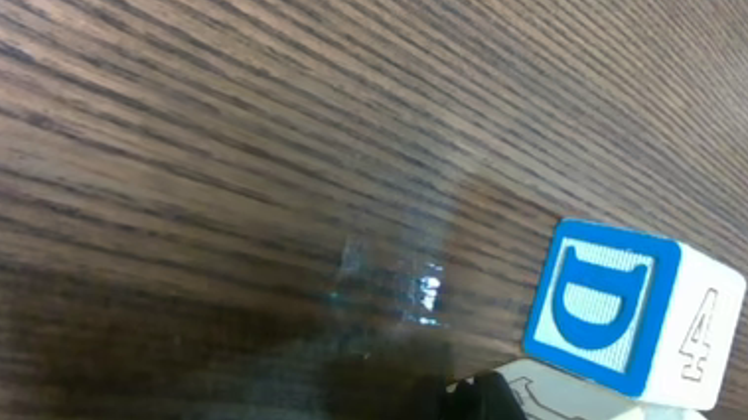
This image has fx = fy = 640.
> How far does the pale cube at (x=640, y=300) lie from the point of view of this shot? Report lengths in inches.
4.6in
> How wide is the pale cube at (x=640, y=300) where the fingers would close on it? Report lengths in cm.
3.9cm
